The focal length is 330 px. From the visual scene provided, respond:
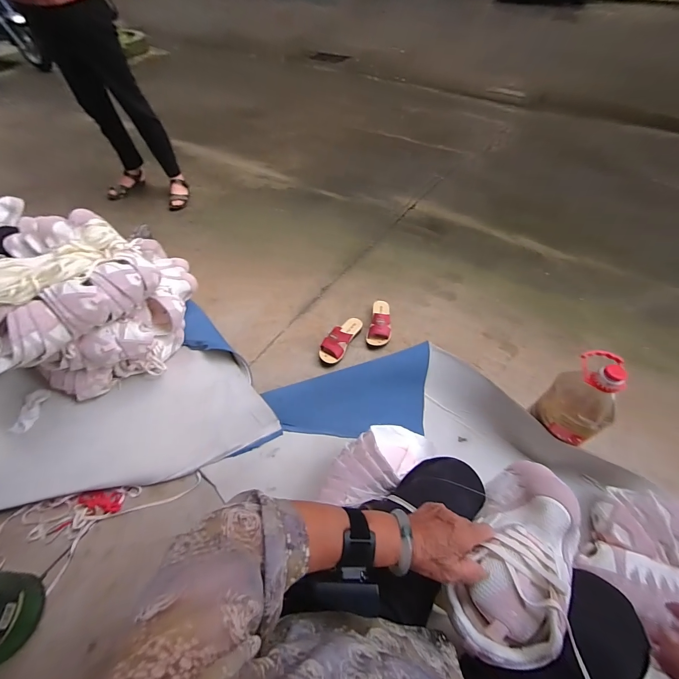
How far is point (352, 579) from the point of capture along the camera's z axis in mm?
359

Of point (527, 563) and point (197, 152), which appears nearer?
point (527, 563)

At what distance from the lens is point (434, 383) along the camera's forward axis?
1.126 meters

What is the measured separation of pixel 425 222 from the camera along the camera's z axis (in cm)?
199.1

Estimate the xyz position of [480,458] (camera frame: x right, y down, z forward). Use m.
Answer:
(0.418, 0.353, 0.978)

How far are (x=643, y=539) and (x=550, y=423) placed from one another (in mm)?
301

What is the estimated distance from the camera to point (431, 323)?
136.0 cm

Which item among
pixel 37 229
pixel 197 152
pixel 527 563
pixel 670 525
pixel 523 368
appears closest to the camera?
pixel 527 563

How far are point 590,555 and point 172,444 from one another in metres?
1.138

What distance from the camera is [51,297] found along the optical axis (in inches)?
32.35

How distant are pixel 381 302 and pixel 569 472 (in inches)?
32.33

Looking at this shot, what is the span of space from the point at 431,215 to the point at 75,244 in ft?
5.663

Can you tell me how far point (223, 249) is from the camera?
5.287ft

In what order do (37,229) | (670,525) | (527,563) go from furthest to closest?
(37,229)
(670,525)
(527,563)

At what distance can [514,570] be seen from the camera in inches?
15.44

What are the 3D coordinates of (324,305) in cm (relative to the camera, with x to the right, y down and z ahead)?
(-6.1, -14.2, 137.4)

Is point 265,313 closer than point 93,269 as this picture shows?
No

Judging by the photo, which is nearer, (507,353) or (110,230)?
(110,230)

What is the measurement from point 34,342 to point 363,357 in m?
0.922

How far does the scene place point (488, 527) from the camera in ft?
1.364

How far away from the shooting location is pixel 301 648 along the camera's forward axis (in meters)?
0.266

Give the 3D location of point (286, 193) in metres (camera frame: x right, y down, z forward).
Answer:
(-0.331, -0.913, 2.060)

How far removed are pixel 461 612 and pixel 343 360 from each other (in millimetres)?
832
